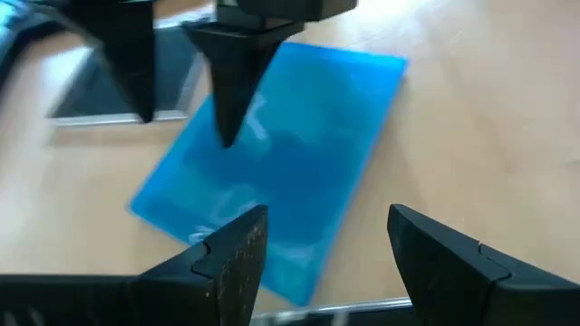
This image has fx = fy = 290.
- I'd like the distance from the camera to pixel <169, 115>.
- 23.8 centimeters
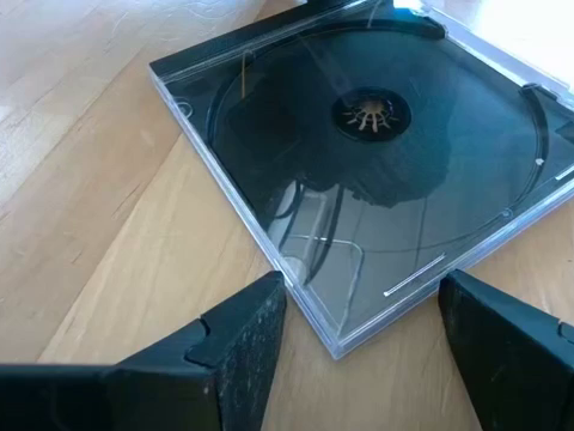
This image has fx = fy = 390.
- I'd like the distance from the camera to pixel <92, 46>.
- 18.0 centimeters
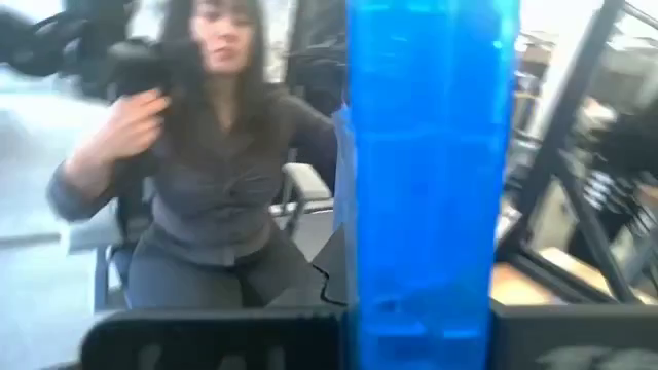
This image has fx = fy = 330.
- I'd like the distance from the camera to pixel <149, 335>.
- 3.6 centimeters
